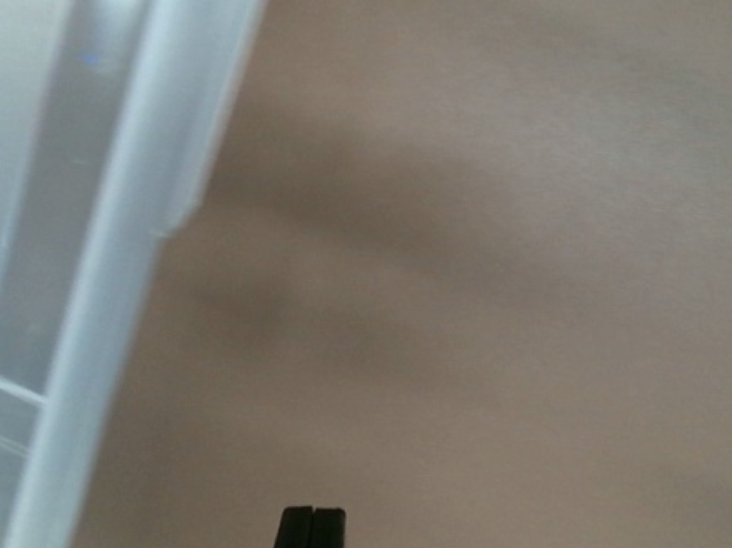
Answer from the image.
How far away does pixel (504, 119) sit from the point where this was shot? 28.4 centimeters.
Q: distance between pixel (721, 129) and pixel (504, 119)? 8.9 centimeters.
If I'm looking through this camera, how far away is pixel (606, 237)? 28.6 centimeters.
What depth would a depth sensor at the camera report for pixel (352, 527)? 32.2 centimeters.
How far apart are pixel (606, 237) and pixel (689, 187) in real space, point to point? 3.9 centimeters.
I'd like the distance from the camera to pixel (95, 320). 22.5 centimeters.
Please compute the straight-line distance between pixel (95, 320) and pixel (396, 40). 17.0 centimeters.
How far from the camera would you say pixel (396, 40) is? 28.4 centimeters.
